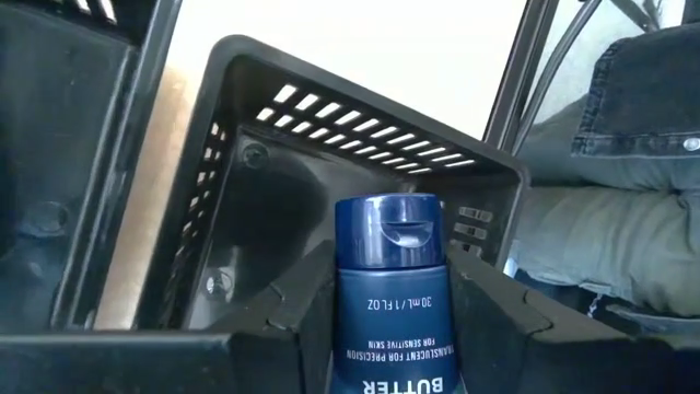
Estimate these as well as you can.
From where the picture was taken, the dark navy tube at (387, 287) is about 81 mm away.
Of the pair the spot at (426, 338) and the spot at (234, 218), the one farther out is the spot at (234, 218).
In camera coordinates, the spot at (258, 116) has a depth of 133 mm.
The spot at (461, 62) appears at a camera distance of 192 mm.
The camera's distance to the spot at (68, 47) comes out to 118 mm.
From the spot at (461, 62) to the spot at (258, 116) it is 120 mm.
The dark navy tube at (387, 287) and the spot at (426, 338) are 15 mm apart.
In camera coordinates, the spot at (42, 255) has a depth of 121 mm.
